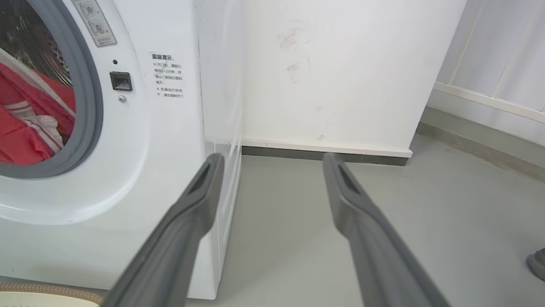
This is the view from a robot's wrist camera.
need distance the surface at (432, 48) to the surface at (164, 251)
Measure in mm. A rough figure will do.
1020 mm
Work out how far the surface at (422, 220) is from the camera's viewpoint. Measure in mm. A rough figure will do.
812 mm
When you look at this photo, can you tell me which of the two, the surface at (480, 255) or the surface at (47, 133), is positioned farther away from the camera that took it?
the surface at (480, 255)
